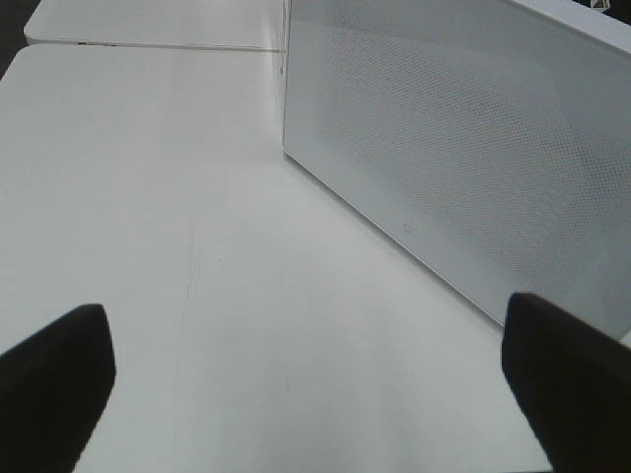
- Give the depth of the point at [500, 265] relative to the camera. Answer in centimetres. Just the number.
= 37.7
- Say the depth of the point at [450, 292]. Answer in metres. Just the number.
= 0.443
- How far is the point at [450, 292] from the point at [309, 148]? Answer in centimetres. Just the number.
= 19.7
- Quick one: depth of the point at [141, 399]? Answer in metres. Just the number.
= 0.360
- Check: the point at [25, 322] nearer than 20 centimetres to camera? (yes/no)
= no
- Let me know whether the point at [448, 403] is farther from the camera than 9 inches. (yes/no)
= yes
